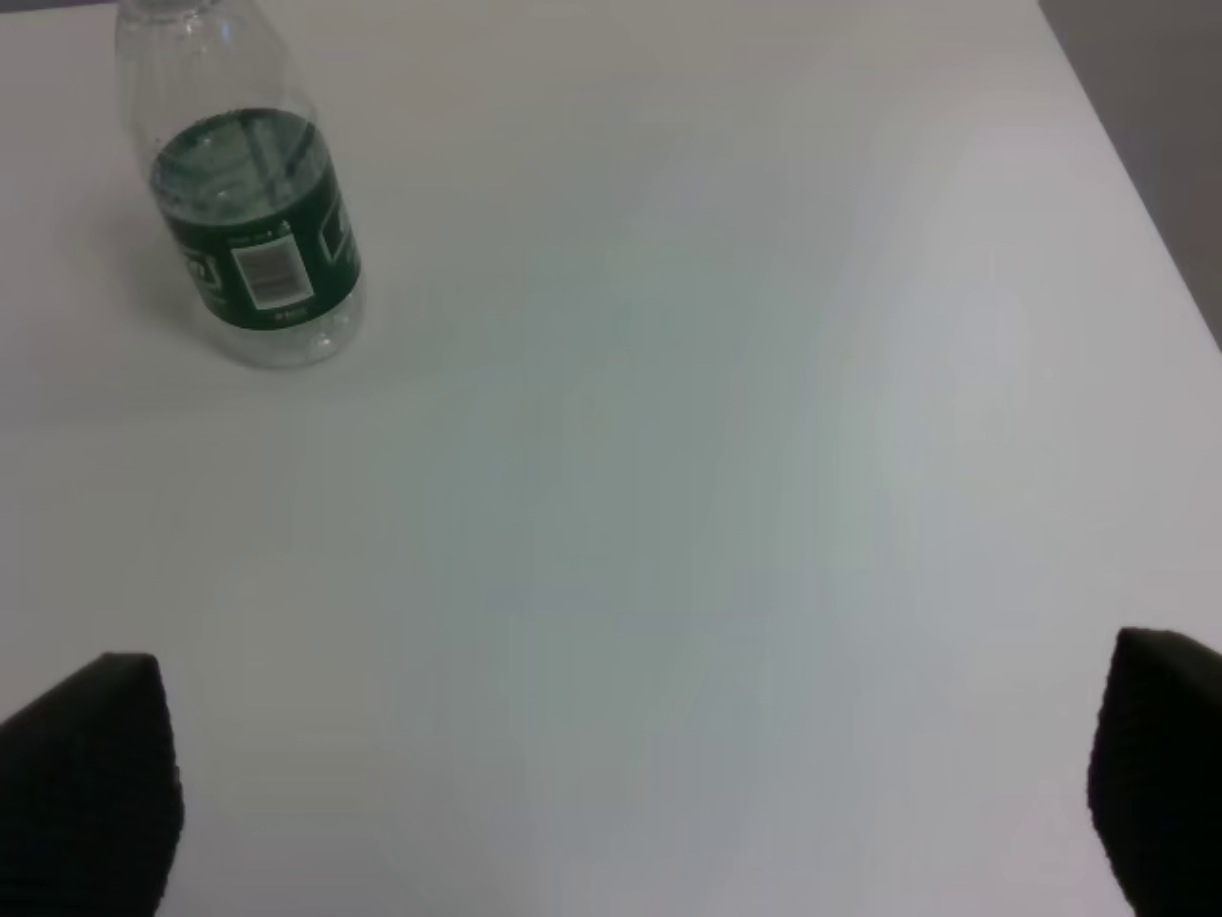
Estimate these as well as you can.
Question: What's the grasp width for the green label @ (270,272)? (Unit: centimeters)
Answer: I'd estimate 5.6 cm.

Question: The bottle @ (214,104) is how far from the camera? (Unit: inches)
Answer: It's 13.9 in away.

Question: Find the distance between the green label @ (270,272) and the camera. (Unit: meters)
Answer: Roughly 0.392 m from the viewpoint.

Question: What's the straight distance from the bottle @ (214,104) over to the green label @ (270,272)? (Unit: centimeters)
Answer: I'd say 5.9 cm.

